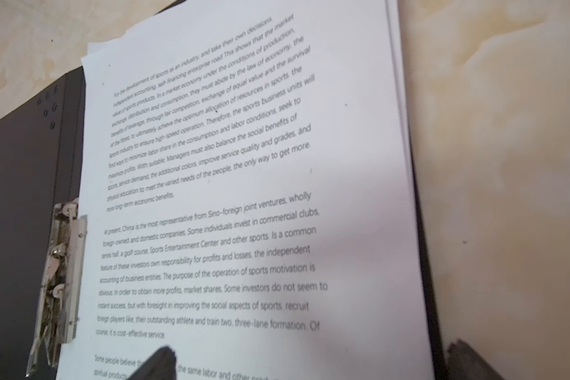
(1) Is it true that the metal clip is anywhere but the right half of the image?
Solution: Yes.
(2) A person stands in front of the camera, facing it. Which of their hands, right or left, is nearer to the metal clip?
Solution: Right.
